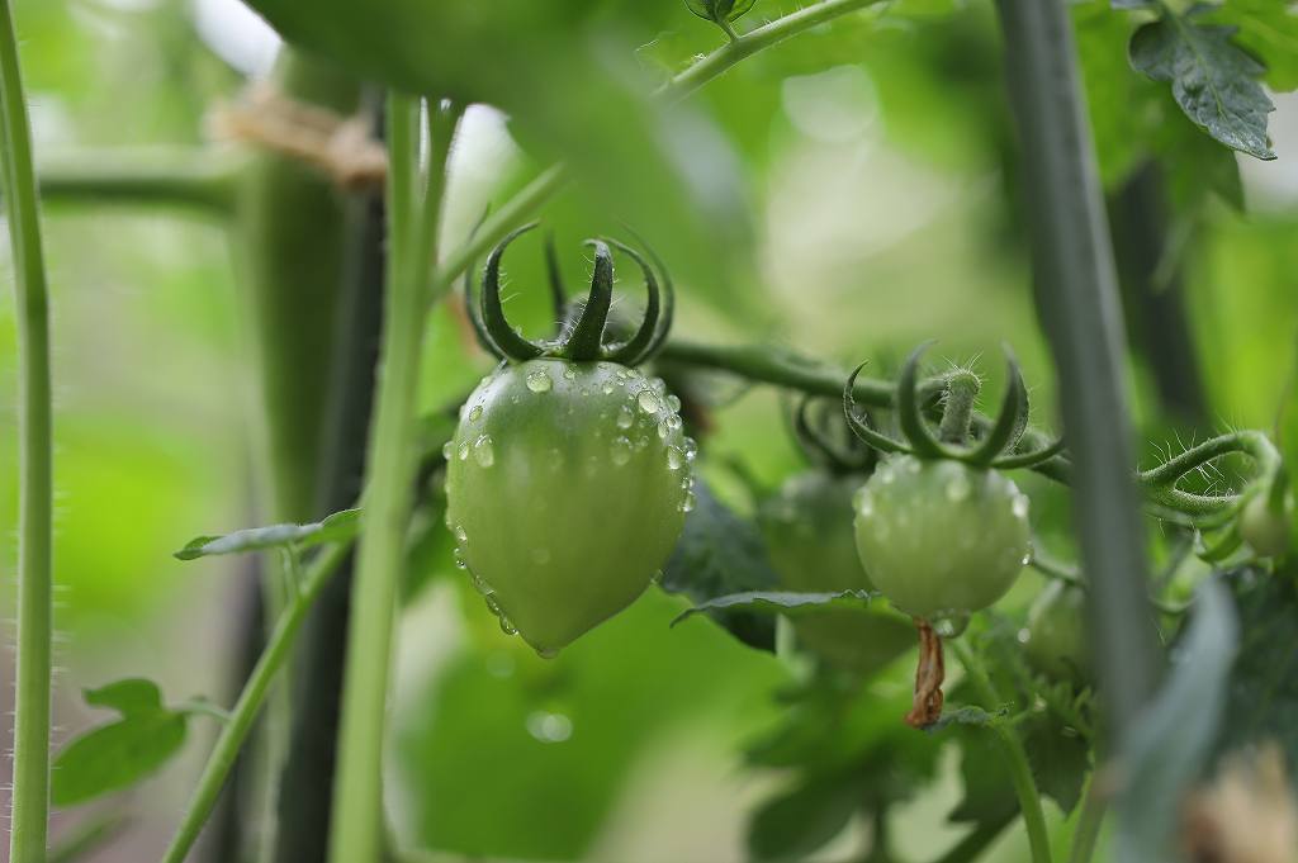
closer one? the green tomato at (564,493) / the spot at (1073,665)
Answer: green tomato at (564,493)
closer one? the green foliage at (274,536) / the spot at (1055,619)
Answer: green foliage at (274,536)
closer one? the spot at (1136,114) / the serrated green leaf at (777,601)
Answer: serrated green leaf at (777,601)
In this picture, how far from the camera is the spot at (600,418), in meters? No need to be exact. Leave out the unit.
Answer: 0.26
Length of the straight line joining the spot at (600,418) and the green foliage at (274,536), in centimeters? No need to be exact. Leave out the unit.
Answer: 4
